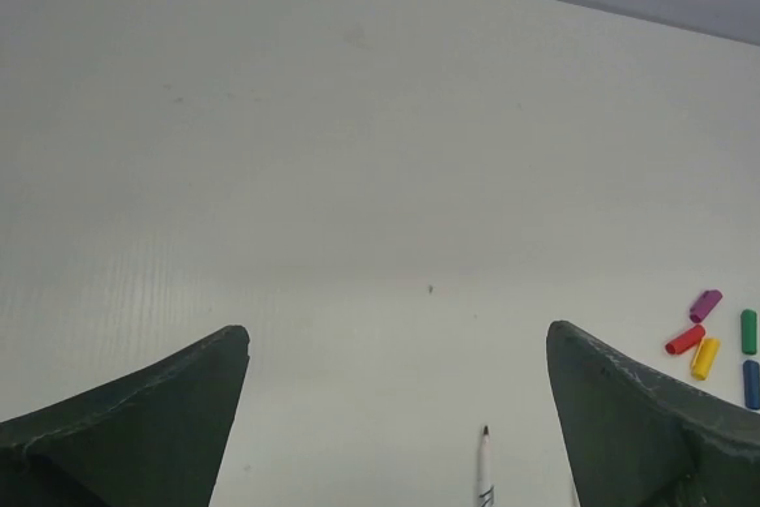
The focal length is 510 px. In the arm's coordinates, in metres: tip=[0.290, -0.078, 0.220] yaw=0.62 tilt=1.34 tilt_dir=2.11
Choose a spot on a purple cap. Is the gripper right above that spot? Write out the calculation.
Purple cap: pixel (708, 297)
Where the gripper would land: (311, 434)
Offset right in the image ≈ 0.346 m
Offset up in the image ≈ 0.129 m
Image right, in the arm's axes = (cos(yaw), sin(yaw)) = (cos(0.62), sin(0.62)) = (0.814, 0.581)
Image up, in the arm's axes = (-sin(yaw), cos(yaw)) = (-0.581, 0.814)
Move = offset right × image right + offset up × image up = 0.346 × (0.814, 0.581) + 0.129 × (-0.581, 0.814) = (0.207, 0.306) m
Target = tip + move = (0.290, -0.078) + (0.207, 0.306) = (0.497, 0.228) m
Length of the move = √(0.207² + 0.306²) = 0.369 m
Lined up (within 0.02 m)? 0.369 ≥ 0.02, so no
